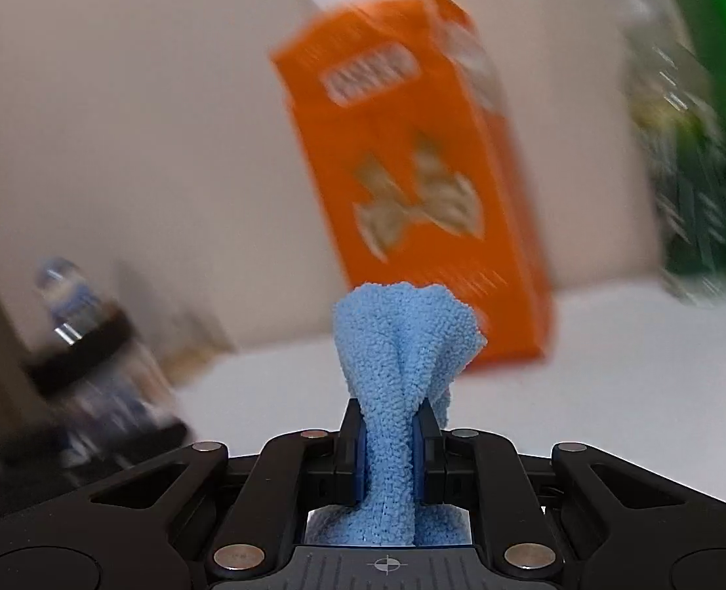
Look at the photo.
[request] Find the real distance, not the image one, between the bunched blue cloth at (403,375) and the container at (98,375).
[reply] About 14.7cm.
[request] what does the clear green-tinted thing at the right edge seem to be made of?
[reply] glass or clear plastic
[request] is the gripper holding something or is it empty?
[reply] it's closed around something and holding it.
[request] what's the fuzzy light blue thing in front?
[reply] it's a soft cloth, like a small towel.
[request] What's the z-distance of the bunched blue cloth at (403,375) from the camera?
[reply] About 12.7cm.
[request] Based on this photo, what's the distance between the surface at (173,277) and the surface at (87,139)?
[reply] About 23.0cm.
